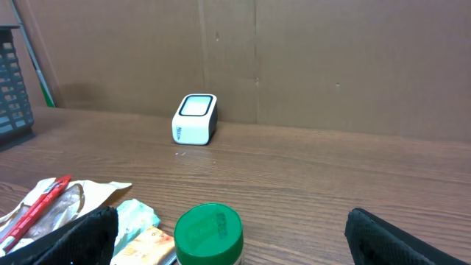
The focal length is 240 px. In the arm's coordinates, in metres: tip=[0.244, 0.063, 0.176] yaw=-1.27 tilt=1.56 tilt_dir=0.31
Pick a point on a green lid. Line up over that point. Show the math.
Green lid: at (208, 235)
Spot straight below the gripper: below the picture
Offset right in the picture ≈ -0.028 m
Offset up in the picture ≈ 0.087 m
Picture right, in the arm's axes = (cos(yaw), sin(yaw)) = (cos(-1.27), sin(-1.27)) = (0.296, -0.955)
Picture up, in the arm's axes = (-sin(yaw), cos(yaw)) = (0.955, 0.296)
Move = offset right * picture right + offset up * picture up = -0.028 * (0.296, -0.955) + 0.087 * (0.955, 0.296) = (0.075, 0.052) m
New position = tip + move = (0.244, 0.063) + (0.075, 0.052) = (0.319, 0.115) m
Length of the move = sqrt(0.075^2 + 0.052^2) = 0.091 m
Lined up before the move (within 0.02 m)? 0.091 >= 0.02, so no
